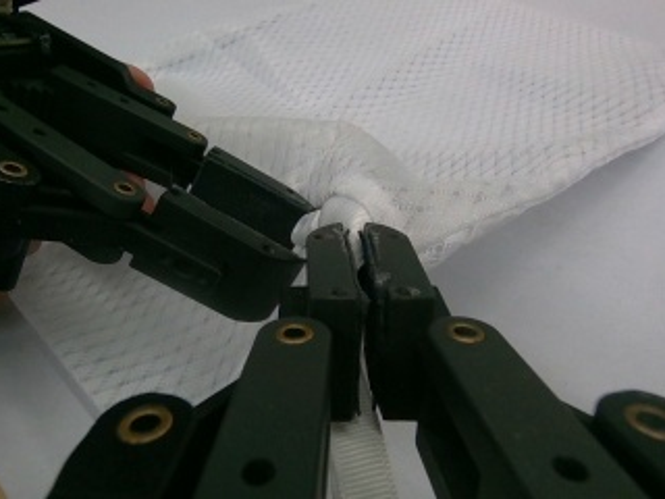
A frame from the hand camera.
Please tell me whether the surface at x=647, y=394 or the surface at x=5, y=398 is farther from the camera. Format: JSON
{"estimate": "surface at x=5, y=398"}
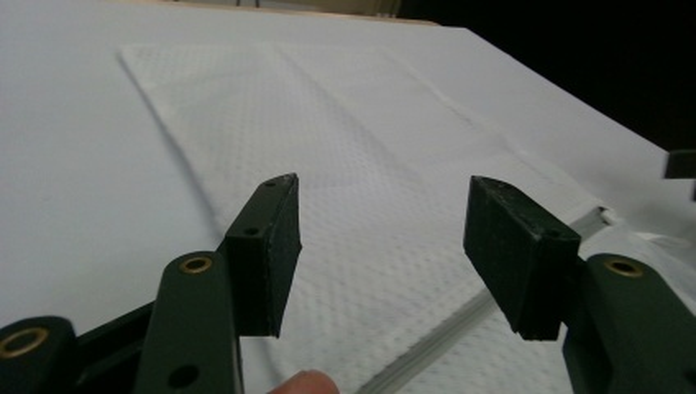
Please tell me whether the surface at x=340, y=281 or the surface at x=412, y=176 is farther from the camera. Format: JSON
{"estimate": "surface at x=412, y=176"}
